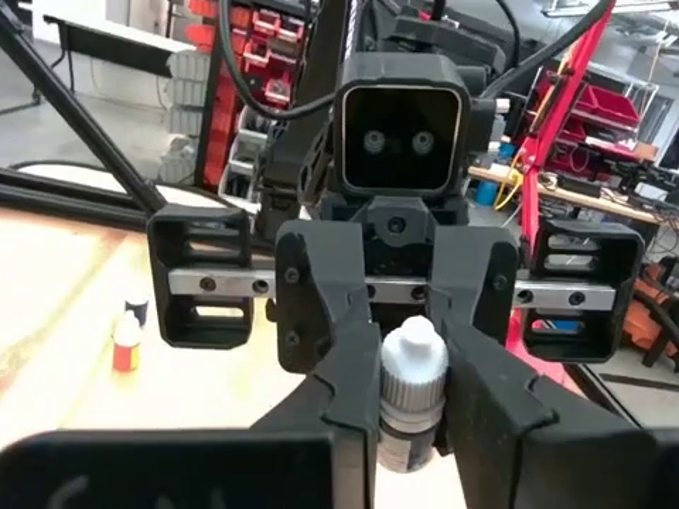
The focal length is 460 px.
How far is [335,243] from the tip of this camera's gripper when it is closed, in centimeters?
5.9

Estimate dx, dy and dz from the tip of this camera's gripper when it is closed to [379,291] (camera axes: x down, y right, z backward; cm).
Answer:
(-0.5, -0.1, -6.6)

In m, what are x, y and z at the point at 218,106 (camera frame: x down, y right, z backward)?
(-0.733, -0.596, -2.306)

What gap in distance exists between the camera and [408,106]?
16.9 centimetres

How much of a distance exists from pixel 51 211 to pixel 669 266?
2902mm

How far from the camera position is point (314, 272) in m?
0.15

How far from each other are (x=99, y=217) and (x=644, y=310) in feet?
8.97

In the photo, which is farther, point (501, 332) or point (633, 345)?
point (633, 345)

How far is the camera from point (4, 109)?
3.15m

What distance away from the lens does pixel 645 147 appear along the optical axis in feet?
11.38

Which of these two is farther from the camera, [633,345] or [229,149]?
[633,345]

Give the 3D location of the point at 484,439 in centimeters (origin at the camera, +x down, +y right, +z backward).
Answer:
(2.9, 2.3, -7.1)

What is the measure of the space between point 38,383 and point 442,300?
0.32m

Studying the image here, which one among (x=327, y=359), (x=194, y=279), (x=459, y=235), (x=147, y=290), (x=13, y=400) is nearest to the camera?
(x=327, y=359)

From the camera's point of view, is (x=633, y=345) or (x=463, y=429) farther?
(x=633, y=345)

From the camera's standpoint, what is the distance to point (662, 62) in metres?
4.46

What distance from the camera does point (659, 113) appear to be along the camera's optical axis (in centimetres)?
443.6

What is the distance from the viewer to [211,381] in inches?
14.96

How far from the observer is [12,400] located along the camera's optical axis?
0.32m

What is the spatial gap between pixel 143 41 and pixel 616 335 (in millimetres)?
3791

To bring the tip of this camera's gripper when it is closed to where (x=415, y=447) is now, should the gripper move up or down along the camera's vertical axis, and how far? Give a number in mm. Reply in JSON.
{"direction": "down", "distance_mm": 23}

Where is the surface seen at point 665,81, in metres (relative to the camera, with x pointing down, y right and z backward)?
(-1.783, 3.355, -4.494)

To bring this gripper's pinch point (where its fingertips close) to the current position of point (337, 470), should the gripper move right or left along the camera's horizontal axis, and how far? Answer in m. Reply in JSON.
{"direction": "left", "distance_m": 0.017}

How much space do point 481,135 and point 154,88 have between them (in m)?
3.75

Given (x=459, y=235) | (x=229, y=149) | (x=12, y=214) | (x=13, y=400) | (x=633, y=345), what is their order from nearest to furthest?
1. (x=459, y=235)
2. (x=13, y=400)
3. (x=12, y=214)
4. (x=229, y=149)
5. (x=633, y=345)

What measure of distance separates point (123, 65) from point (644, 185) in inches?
160.33

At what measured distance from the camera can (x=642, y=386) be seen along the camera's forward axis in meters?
2.23
